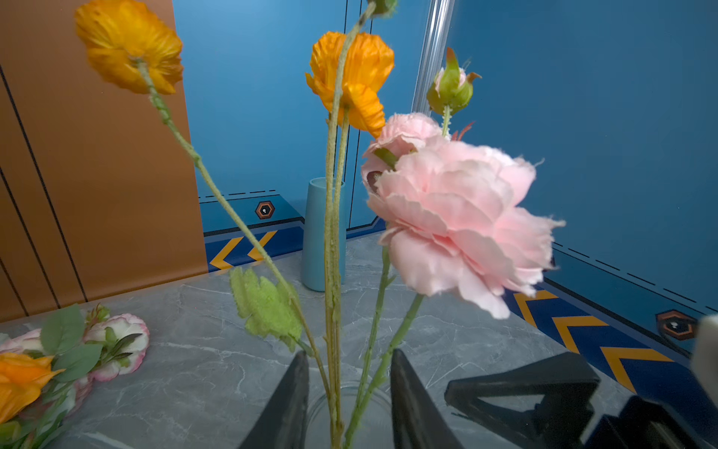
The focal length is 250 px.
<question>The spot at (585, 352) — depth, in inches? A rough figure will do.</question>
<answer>20 inches</answer>
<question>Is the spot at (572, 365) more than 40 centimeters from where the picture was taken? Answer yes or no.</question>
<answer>no</answer>
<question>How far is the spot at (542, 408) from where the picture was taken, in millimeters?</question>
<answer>153 millimeters</answer>
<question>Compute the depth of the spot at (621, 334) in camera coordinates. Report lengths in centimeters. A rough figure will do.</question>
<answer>47 centimeters</answer>
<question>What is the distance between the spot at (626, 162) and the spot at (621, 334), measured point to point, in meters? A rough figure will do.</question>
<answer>0.29 meters</answer>
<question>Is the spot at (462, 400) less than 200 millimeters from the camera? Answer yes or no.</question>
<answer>yes</answer>
